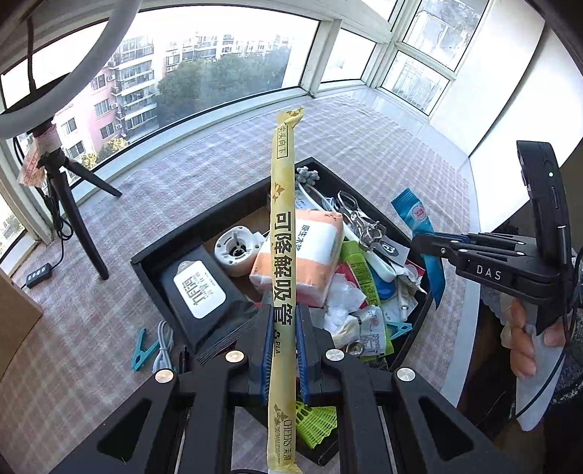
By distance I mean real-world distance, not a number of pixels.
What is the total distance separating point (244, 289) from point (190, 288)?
0.212 ft

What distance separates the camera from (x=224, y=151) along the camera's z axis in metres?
0.430

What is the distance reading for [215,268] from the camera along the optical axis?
0.236 meters

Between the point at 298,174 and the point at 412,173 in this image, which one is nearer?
the point at 298,174

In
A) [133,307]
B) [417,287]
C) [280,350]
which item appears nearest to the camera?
[280,350]

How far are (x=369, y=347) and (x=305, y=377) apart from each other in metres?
0.188

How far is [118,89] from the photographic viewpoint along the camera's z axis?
25.0 cm

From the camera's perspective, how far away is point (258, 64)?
491mm

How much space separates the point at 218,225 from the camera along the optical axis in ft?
0.961

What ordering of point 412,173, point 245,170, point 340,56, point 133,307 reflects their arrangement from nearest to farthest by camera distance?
point 133,307 < point 245,170 < point 412,173 < point 340,56

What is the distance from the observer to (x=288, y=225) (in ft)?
0.430

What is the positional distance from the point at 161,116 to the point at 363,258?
460 mm

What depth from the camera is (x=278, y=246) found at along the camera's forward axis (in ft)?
0.417

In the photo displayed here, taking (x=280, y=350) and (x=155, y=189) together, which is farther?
(x=155, y=189)

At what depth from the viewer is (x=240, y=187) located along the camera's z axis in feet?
1.256

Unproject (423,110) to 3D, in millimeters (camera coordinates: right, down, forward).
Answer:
(807, -786, 1095)

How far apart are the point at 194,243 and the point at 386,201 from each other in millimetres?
396

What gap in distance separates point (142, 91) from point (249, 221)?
0.330 meters

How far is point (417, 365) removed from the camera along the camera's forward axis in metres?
0.277

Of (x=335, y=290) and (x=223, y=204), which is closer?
(x=335, y=290)

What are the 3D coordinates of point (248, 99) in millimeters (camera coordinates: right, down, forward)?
(-117, -386, 556)

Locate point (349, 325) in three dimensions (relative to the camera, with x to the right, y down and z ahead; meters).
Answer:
(0.057, 0.086, 0.208)

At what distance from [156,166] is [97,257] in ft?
0.713
